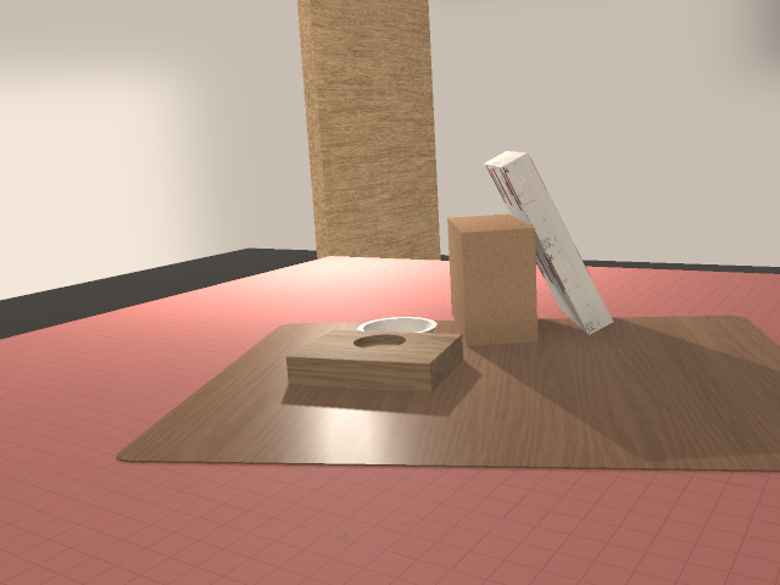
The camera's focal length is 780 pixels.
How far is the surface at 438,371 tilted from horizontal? 90 deg
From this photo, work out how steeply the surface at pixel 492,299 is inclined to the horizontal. 90 deg
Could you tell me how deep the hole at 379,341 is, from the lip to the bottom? 0.5 centimetres
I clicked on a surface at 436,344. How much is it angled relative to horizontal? 0 deg
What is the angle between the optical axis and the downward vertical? 79 deg
